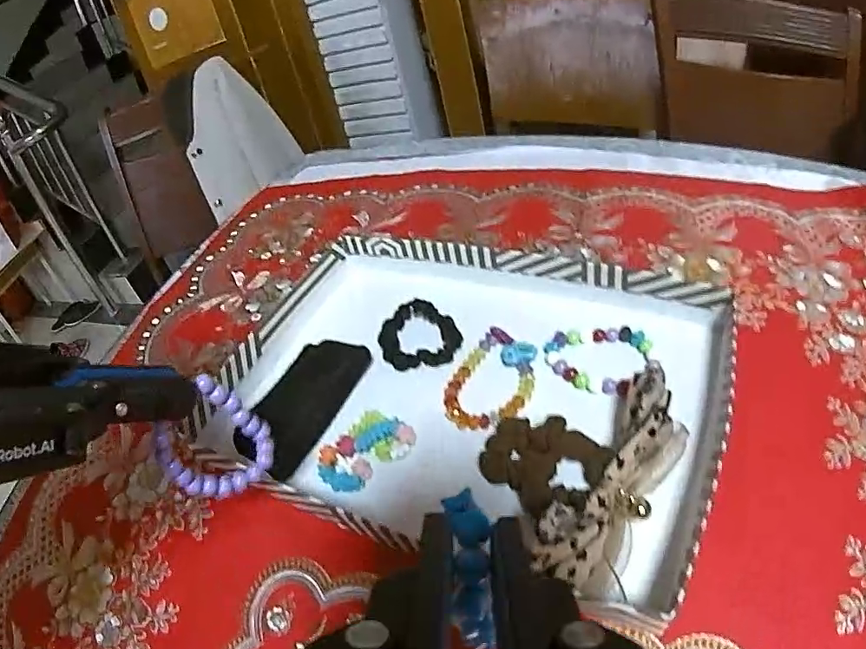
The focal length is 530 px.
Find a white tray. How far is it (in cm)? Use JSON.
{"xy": [357, 280], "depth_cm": 46.2}
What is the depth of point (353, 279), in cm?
46.5
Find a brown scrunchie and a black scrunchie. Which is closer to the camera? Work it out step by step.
Brown scrunchie: at (521, 457), depth: about 29.4 cm
Black scrunchie: at (410, 308), depth: about 40.6 cm
Compare the depths: 29.4 < 40.6
Answer: brown scrunchie
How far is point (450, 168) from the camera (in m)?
0.587
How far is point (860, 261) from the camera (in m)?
0.373
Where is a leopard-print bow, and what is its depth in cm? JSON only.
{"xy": [580, 547], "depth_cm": 24.1}
